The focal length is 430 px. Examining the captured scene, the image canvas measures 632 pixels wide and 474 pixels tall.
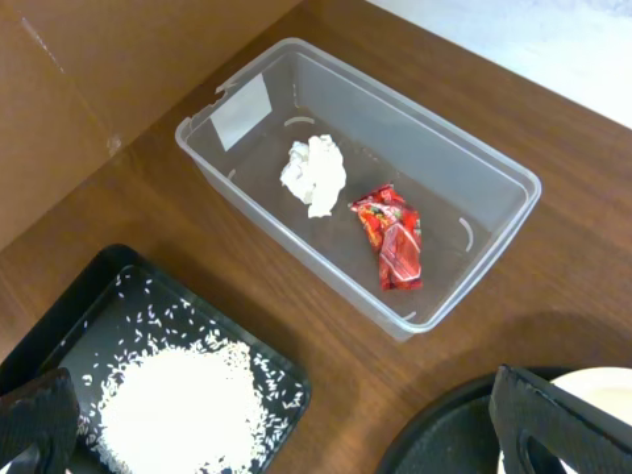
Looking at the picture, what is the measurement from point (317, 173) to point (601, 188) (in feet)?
1.054

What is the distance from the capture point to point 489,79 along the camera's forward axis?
575 mm

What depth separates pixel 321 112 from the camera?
1.772 feet

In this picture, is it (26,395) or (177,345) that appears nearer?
(26,395)

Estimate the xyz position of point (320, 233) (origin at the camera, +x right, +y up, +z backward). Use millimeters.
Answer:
(4, 4, -482)

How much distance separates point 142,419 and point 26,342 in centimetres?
14.0

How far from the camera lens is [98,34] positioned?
43.2cm

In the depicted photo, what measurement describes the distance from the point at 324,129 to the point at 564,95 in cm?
30.7

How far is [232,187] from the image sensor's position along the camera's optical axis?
0.428 m

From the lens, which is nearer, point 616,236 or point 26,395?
point 26,395

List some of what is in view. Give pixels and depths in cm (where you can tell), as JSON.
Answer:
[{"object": "clear rectangular plastic tub", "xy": [300, 244]}, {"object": "shallow black rectangular bin", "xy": [50, 349], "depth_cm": 43.1}, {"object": "crumpled red wrapper", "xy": [389, 236], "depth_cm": 44.5}, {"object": "crumpled white tissue", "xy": [314, 171], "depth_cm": 47.2}]

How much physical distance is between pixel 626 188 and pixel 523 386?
520 mm

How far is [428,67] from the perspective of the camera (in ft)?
1.932

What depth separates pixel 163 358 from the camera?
1.402 feet

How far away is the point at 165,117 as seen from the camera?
22.53 inches

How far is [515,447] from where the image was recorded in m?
0.089

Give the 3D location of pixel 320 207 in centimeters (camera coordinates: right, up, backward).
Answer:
(0.4, 3.3, -47.7)

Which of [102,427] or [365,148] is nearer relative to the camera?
[102,427]
